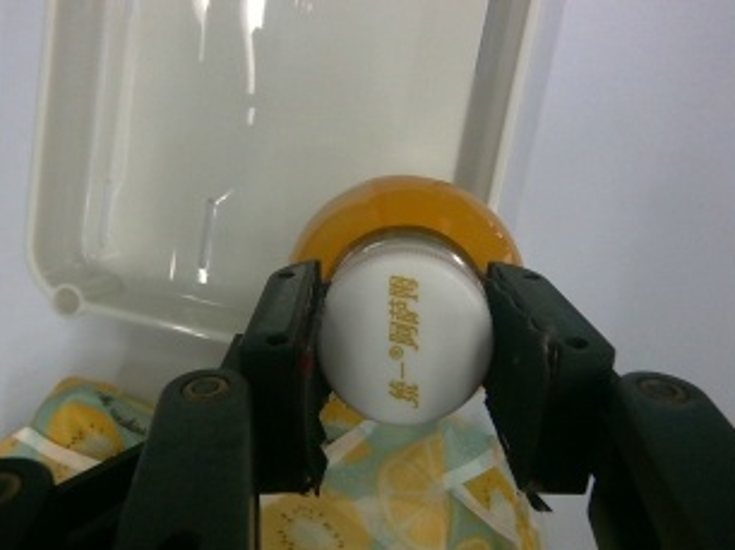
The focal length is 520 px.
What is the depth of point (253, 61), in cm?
25.3
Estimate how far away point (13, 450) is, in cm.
23.3
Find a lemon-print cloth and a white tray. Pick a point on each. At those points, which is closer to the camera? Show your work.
Lemon-print cloth: pixel (416, 510), depth ≈ 20.7 cm
White tray: pixel (229, 106), depth ≈ 25.7 cm
Depths: 20.7 < 25.7
Answer: lemon-print cloth
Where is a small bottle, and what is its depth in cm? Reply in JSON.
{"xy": [402, 238], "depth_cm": 10.0}
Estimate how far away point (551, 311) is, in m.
0.085
